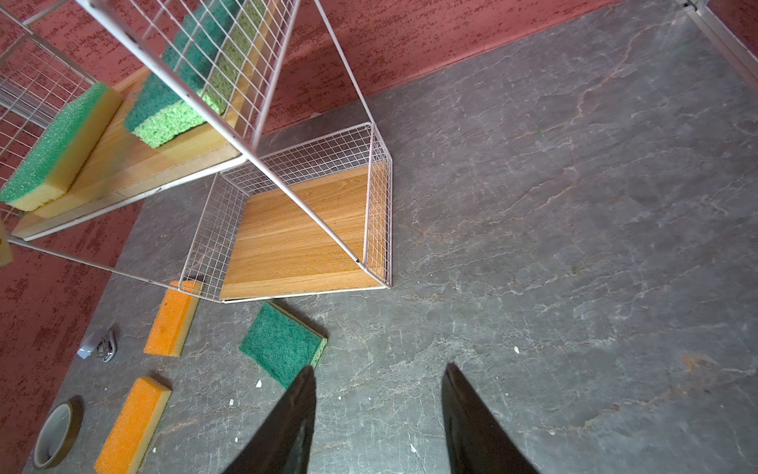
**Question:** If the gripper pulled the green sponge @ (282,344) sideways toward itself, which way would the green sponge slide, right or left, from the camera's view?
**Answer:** Right.

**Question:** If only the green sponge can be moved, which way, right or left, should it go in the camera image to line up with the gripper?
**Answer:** Right.

